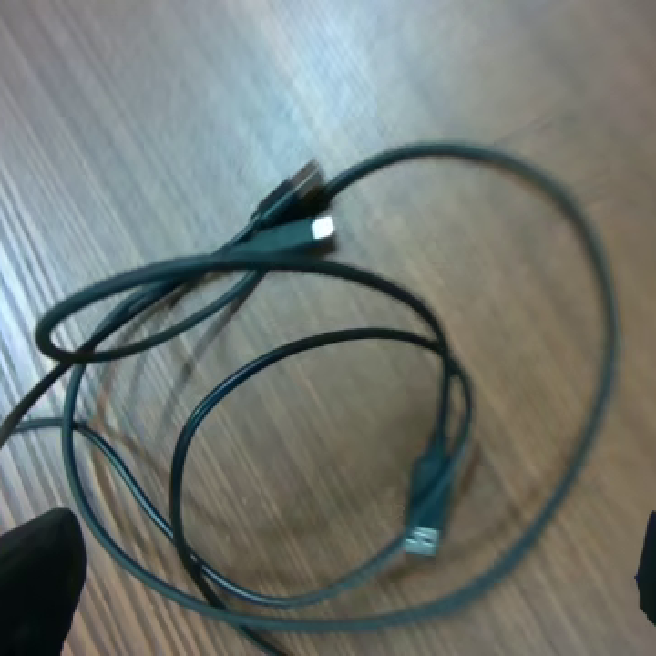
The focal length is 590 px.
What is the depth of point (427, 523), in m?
0.22
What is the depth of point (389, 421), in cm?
22.9
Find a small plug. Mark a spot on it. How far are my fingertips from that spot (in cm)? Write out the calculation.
Where the fingertips would meet: pixel (370, 543), depth: about 9.5 cm
Small plug: pixel (427, 511), depth: about 22.2 cm
Forward = object depth - fingertip depth = 22.2 - 9.5 = 12.7 cm
Right of the fingertips: about 2.1 cm
Down from the fingertips: about 3.5 cm
Distance = sqrt(forward^2 + right^2 + down^2) = sqrt(12.7^2 + 2.1^2 + 3.5^2) = 13.3 cm
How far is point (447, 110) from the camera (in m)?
0.24
